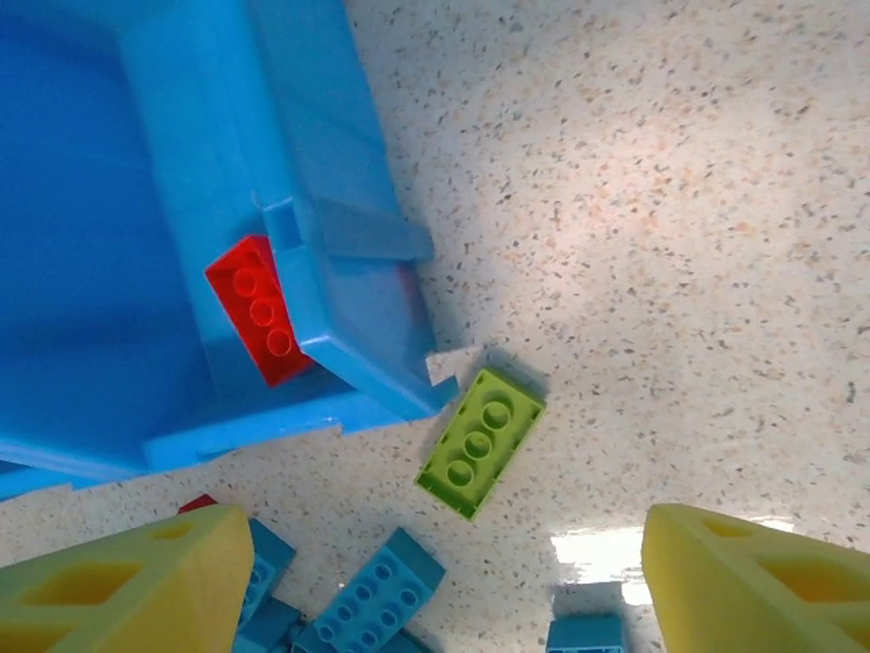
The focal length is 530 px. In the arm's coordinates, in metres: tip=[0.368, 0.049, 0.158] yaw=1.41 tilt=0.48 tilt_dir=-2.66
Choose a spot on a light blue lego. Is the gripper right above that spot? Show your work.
Light blue lego: at (581, 633)
Where the gripper would land: (544, 384)
Offset right in the picture ≈ 0.018 m
Offset up in the picture ≈ -0.106 m
Picture right, in the arm's axes = (cos(yaw), sin(yaw)) = (cos(1.41), sin(1.41)) = (0.160, 0.987)
Picture up, in the arm's axes = (-sin(yaw), cos(yaw)) = (-0.987, 0.160)
Move = offset right · picture right + offset up · picture up = 0.018 · (0.160, 0.987) + (-0.106) · (-0.987, 0.160) = (0.108, 0.001) m
Target = tip + move = (0.368, 0.049) + (0.108, 0.001) = (0.476, 0.050) m
Length of the move = √(0.108² + 0.001²) = 0.108 m
Lined up (within 0.02 m)? 0.108 ≥ 0.02, so no
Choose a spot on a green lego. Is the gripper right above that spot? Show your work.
Green lego: at (496, 414)
Where the gripper would land: (544, 384)
Offset right in the picture ≈ -0.019 m
Offset up in the picture ≈ -0.013 m
Picture right, in the arm's axes = (cos(yaw), sin(yaw)) = (cos(1.41), sin(1.41)) = (0.160, 0.987)
Picture up, in the arm's axes = (-sin(yaw), cos(yaw)) = (-0.987, 0.160)
Move = offset right · picture right + offset up · picture up = -0.019 · (0.160, 0.987) + (-0.013) · (-0.987, 0.160) = (0.010, -0.021) m
Target = tip + move = (0.368, 0.049) + (0.010, -0.021) = (0.378, 0.028) m
Length of the move = √(0.010² + (-0.021)²) = 0.023 m
Lined up (within 0.02 m)? 0.023 ≥ 0.02, so no
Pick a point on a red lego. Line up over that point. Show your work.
Red lego: at (242, 278)
Where the gripper would land: (544, 384)
Offset right in the picture ≈ -0.134 m
Offset up in the picture ≈ 0.048 m
Picture right, in the arm's axes = (cos(yaw), sin(yaw)) = (cos(1.41), sin(1.41)) = (0.160, 0.987)
Picture up, in the arm's axes = (-sin(yaw), cos(yaw)) = (-0.987, 0.160)
Move = offset right · picture right + offset up · picture up = -0.134 · (0.160, 0.987) + 0.048 · (-0.987, 0.160) = (-0.069, -0.125) m
Target = tip + move = (0.368, 0.049) + (-0.069, -0.125) = (0.299, -0.076) m
Length of the move = √((-0.069)² + (-0.125)²) = 0.143 m
Lined up to begin with (within 0.02 m)? 0.143 ≥ 0.02, so no
